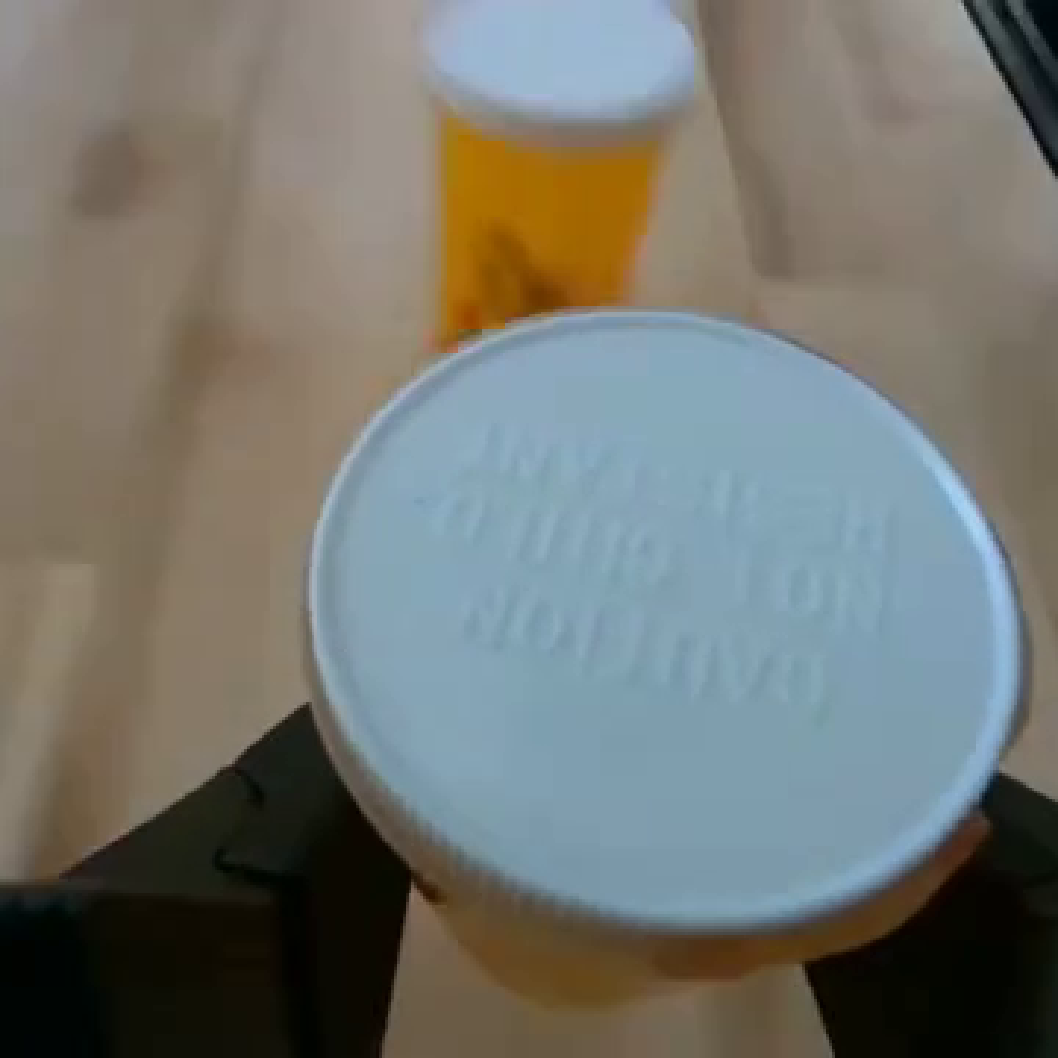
> From the camera, how far is the white cap at <665, 618>? Don't use digits.
Six centimetres.
> How wide is the white cap at <665, 618> where the fingers would close on it? Don't use digits.
Five centimetres.
